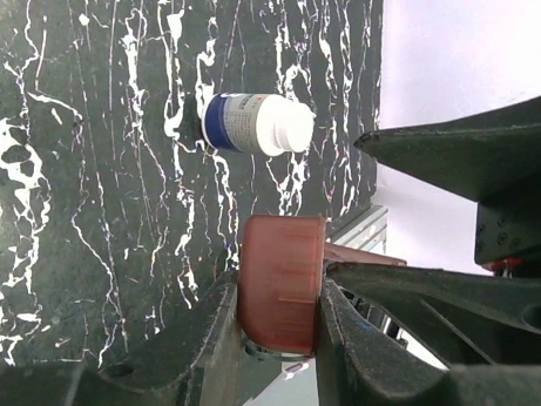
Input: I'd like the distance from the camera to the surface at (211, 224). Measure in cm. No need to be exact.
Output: Around 44 cm
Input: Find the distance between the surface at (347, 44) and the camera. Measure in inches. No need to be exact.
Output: Around 24 in
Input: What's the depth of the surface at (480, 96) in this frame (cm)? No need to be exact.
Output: Around 67 cm
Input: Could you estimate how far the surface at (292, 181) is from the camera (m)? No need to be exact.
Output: Around 0.55 m
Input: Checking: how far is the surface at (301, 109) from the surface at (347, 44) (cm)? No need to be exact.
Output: Around 28 cm
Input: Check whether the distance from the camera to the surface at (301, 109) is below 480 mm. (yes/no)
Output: Yes
